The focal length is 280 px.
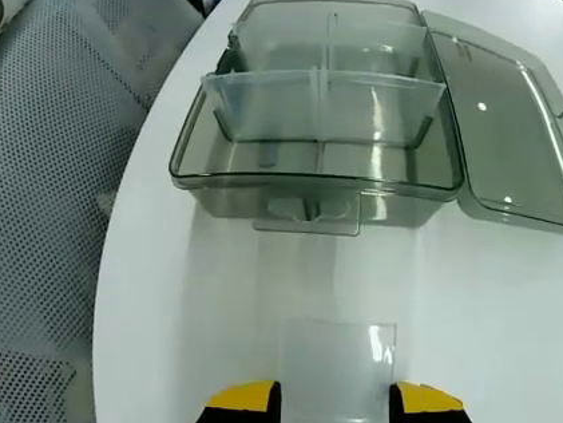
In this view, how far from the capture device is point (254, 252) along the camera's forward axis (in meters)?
0.139

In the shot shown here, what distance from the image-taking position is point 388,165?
0.145 metres

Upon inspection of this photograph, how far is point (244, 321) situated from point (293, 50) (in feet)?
0.637

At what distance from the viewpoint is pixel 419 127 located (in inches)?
5.20

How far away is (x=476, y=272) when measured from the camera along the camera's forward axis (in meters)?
0.115

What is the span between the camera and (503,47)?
0.473 ft

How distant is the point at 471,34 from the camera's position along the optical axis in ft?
0.485

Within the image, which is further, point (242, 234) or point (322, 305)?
point (242, 234)

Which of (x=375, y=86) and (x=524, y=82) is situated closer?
(x=375, y=86)

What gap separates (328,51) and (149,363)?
0.236 meters

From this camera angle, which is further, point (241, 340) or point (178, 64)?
point (178, 64)

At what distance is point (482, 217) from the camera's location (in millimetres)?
97

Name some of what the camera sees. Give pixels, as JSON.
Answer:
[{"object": "loose clear divider", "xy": [339, 351]}]

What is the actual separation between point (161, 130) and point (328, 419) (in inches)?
8.06

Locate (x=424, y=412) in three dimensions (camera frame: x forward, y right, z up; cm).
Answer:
(6.3, 4.3, -6.2)

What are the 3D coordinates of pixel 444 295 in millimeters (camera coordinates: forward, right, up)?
(114, 77, -39)

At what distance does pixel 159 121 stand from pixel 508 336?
0.855ft

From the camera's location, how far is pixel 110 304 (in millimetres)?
142
